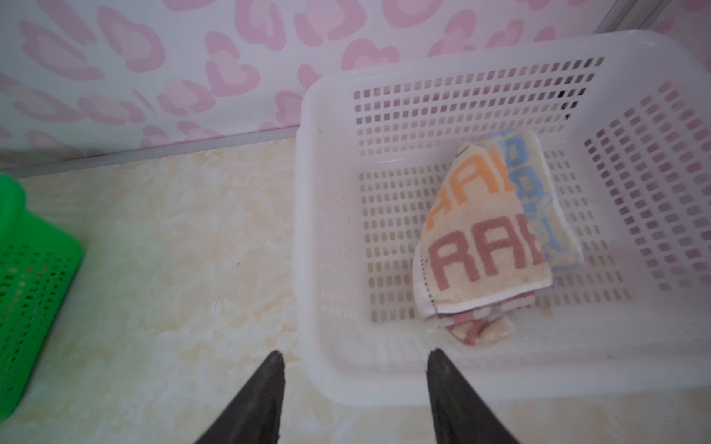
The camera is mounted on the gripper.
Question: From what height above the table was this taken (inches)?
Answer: The camera is at 10.9 in.

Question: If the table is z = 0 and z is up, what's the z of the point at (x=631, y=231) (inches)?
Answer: Its height is 0.7 in.

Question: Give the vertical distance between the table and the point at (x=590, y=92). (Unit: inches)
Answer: Its height is 2.5 in.

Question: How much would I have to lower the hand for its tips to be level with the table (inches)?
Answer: The drop is 6.7 in.

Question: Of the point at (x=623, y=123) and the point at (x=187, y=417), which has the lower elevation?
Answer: It's the point at (x=187, y=417).

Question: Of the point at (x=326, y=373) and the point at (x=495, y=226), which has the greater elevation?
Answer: The point at (x=326, y=373) is higher.

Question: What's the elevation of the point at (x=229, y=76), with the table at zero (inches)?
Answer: It's 2.8 in up.

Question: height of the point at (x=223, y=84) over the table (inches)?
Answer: Its height is 2.4 in.

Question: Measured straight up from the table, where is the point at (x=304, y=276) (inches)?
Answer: Its height is 4.1 in.

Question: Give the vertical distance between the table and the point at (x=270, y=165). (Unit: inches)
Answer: Its height is 0.0 in.

